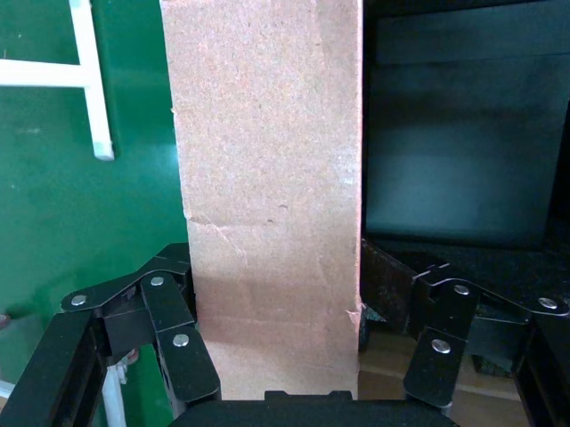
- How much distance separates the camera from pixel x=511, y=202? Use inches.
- Somewhere near 15.8 in.
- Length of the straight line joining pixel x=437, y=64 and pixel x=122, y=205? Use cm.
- approx 115.7 cm
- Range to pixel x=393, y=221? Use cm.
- The camera is 44.3 cm from pixel x=393, y=221.
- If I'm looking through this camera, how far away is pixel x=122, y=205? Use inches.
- 50.8 in or so.
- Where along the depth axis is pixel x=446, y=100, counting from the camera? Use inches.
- 15.2 in from the camera.
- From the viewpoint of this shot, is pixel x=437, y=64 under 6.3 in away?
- No.
